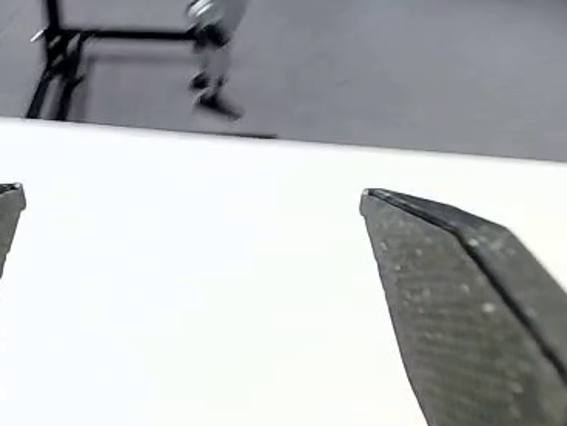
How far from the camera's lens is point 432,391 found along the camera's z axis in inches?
3.11

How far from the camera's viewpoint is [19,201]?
92mm

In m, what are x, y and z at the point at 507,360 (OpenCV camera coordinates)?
(0.026, 0.017, 0.063)

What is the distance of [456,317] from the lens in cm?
7.2

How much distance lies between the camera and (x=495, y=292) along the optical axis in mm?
66

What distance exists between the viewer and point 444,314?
75 millimetres

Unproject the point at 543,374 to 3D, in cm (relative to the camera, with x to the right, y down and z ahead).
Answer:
(2.8, 1.7, 5.8)

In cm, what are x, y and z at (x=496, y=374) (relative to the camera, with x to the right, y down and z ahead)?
(2.6, 2.0, 6.5)

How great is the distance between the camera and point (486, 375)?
0.219 feet

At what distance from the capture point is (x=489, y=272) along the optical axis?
0.222ft

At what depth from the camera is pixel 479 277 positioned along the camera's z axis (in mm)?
68

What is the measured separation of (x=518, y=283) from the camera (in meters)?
0.066
